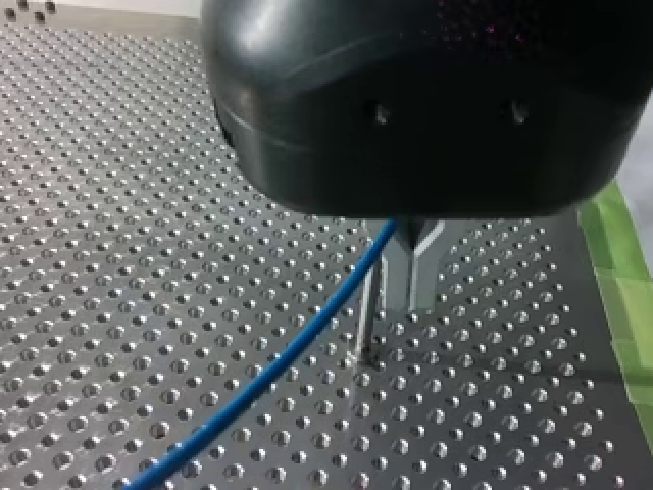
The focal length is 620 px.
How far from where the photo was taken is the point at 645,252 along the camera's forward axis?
1.456 ft

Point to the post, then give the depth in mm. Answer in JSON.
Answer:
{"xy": [366, 323], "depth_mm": 335}

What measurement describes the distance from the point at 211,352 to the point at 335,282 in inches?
3.76

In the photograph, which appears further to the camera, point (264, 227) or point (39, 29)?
point (39, 29)

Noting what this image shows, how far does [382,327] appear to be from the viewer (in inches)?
14.59

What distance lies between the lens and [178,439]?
30.8 centimetres

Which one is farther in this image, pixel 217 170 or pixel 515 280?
pixel 217 170

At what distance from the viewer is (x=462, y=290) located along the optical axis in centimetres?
39.9

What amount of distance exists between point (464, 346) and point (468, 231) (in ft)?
0.365

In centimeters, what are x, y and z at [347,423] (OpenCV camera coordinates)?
(1.1, 9.3, 32.0)

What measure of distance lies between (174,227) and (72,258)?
0.066 metres

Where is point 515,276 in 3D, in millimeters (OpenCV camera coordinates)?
(129, 22, 416)

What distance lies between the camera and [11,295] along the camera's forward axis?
14.82 inches

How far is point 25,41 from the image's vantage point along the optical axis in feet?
2.079

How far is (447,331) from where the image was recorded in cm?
37.0

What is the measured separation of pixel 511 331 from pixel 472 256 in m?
0.071

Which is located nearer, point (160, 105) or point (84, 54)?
point (160, 105)

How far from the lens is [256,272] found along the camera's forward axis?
1.316ft

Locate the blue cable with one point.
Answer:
(272, 372)
